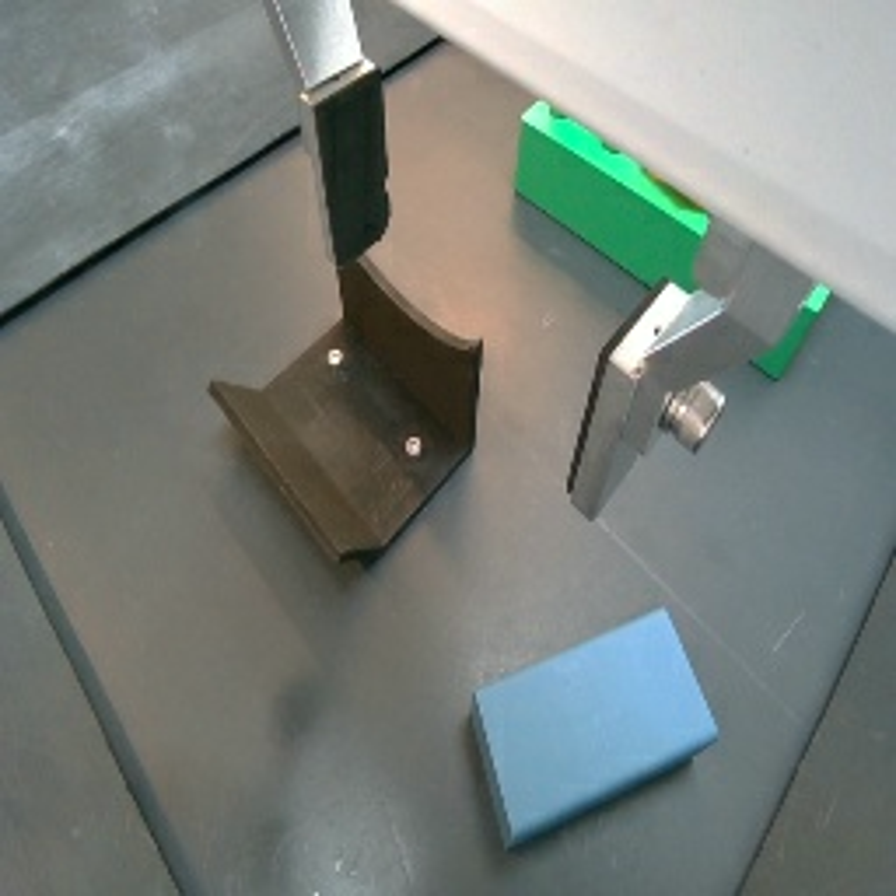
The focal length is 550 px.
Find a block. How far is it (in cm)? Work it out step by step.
Position in the image: (565, 736)
Edge pixels: (488, 771), (693, 681)
Span in pixels = √((693 − 488)² + (771 − 681)²) = 224 px
Real span ≈ 10.0 cm
Depth = focal length × real span ÷ span in pixels = 550 × 10.0 ÷ 224 = 24.6 cm
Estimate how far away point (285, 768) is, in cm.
26.4
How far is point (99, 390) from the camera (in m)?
0.363
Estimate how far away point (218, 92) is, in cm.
44.9
